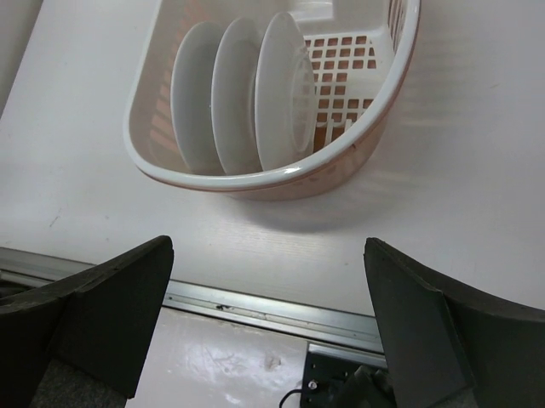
[request] Taking 48 cm as the threshold, is the spot at (216, 99) beyond it from the camera? Format: JSON
[reply] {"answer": false}
[request] Taking 4 cm as the threshold, is the spot at (487, 385) beyond it from the camera? Format: JSON
[reply] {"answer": true}
[request] Taking 100 cm as the threshold, is the spot at (89, 30) beyond it from the camera? Format: JSON
[reply] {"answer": false}
[request] Taking 9 cm as the threshold, is the spot at (167, 270) beyond it from the camera? Format: JSON
[reply] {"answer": true}
[request] Taking 100 cm as the threshold, is the spot at (175, 393) beyond it from the camera? Format: JSON
[reply] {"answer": false}
